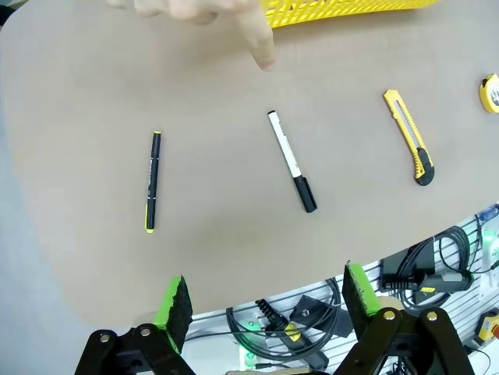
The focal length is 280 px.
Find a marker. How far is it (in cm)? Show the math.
Location: (300, 181)
Endpoints: (273, 111), (312, 211)
Size in the image = √((312 - 273)² + (211 - 111)²) = 107 px
Real size ≈ 13.6 cm
Depth = focal length · real size / size in the image = 280 · 13.6 / 107 = 35.6 cm
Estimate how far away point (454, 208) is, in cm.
37.0
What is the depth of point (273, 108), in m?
0.345
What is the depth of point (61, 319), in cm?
95.6
